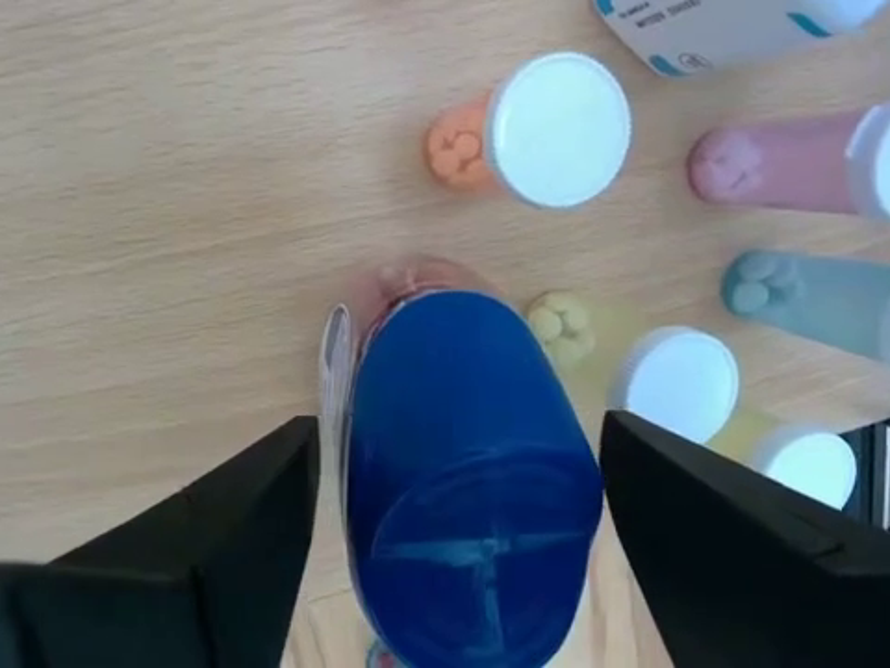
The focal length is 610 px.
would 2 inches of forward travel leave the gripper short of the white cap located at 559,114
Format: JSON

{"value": false}

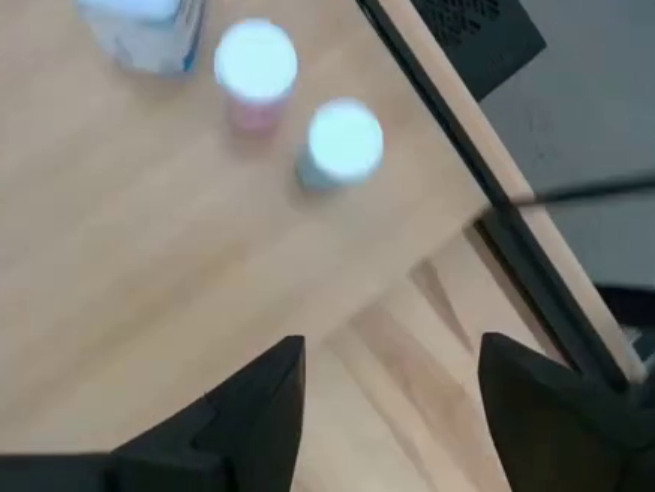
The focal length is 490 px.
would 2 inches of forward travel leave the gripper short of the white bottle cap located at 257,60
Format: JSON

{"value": true}

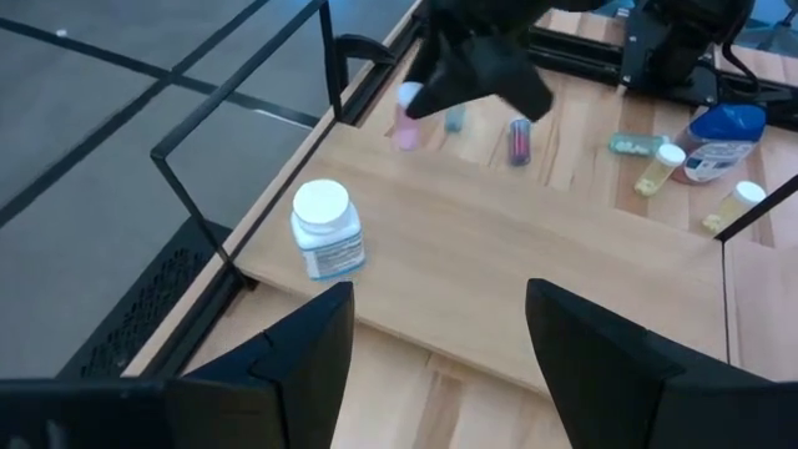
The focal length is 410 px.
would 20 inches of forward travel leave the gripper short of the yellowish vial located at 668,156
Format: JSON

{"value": false}

